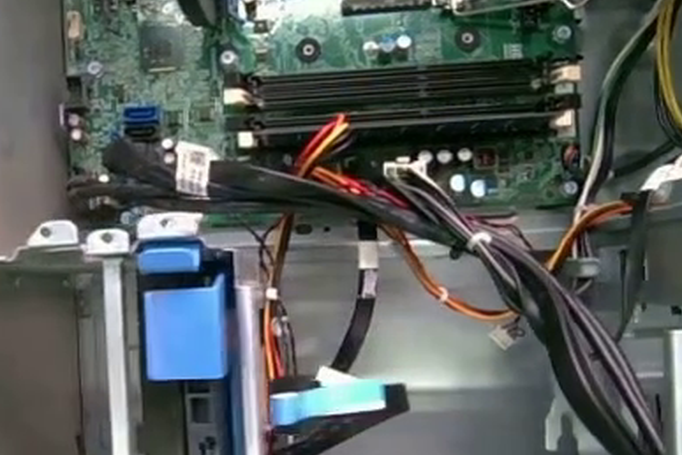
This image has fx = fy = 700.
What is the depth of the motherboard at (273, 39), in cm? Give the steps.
Physical size ≈ 24.2 cm
Endpoints: (66, 39), (577, 39)
Size in the image = 577 − 66 = 511 px
Depth = focal length × physical size ÷ size in the image = 700 × 24.2 ÷ 511 = 33.2 cm
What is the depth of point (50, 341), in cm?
31.9
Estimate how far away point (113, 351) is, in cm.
20.6
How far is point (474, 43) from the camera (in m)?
0.326
